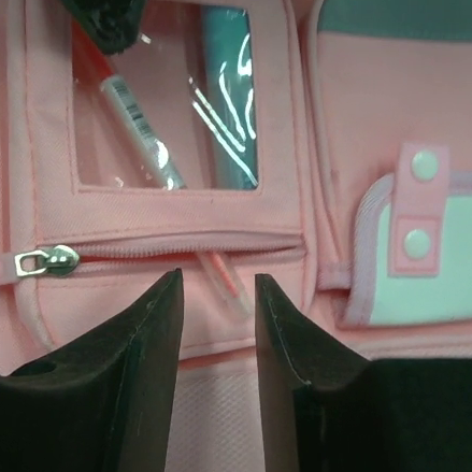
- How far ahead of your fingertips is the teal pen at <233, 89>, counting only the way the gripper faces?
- approximately 8.0 centimetres
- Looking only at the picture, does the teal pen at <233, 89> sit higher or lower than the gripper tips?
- higher
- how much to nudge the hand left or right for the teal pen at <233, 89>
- right 0.5 centimetres
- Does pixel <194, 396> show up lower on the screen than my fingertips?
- yes
